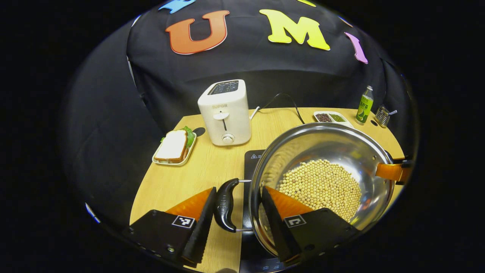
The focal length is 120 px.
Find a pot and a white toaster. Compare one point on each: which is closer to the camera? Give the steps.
Pot: at (317, 140), depth ≈ 18.6 cm
White toaster: at (222, 99), depth ≈ 25.3 cm
Depths: 18.6 < 25.3
Closer: pot
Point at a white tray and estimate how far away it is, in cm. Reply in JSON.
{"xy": [155, 161], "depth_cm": 30.3}
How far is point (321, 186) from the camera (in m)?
0.159
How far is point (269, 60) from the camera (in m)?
0.397
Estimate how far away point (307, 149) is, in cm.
19.4
